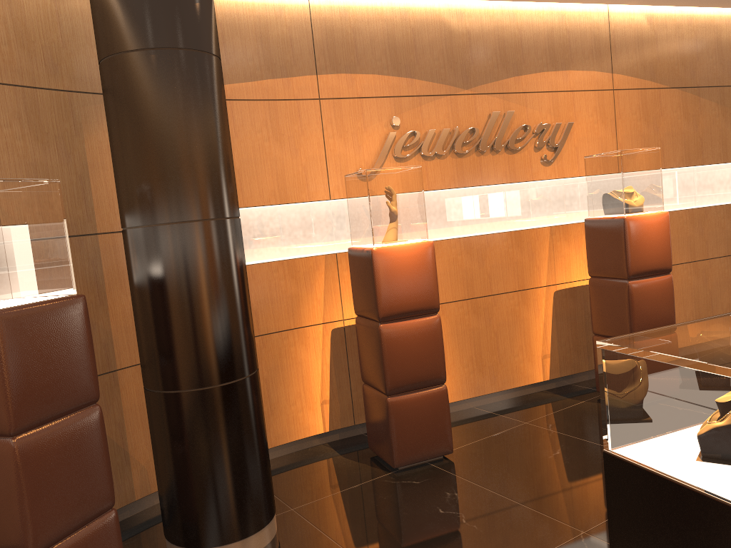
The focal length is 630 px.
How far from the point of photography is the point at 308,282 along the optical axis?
185 inches

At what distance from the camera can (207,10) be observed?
3204 millimetres

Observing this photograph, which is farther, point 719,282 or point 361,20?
point 719,282

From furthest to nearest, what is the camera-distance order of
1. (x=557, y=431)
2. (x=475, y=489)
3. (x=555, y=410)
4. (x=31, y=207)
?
(x=555, y=410)
(x=557, y=431)
(x=475, y=489)
(x=31, y=207)

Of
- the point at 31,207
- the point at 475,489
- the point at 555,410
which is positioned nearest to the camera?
the point at 31,207

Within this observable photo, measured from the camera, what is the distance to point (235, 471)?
129 inches

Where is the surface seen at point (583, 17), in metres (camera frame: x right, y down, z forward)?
(1.91, -2.24, 5.53)

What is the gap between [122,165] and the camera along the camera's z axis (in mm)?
3130

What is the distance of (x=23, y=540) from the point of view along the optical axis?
8.01 feet

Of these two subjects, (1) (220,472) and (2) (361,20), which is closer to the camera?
(1) (220,472)

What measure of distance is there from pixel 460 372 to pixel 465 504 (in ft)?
5.56

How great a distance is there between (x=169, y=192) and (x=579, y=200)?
3.82 metres

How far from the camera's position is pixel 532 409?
5150 mm

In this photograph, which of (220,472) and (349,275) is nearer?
(220,472)

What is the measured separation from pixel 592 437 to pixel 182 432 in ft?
9.33

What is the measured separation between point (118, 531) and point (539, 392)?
381 centimetres

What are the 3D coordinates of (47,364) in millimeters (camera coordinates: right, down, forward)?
(-1278, 363, 2545)

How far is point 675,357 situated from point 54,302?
7.58ft

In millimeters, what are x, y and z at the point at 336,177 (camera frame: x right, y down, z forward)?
(-218, -728, 4764)

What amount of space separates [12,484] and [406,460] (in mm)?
2435

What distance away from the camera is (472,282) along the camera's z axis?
5.25 m

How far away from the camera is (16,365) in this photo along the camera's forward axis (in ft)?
7.94

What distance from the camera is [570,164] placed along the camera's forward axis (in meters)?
5.56
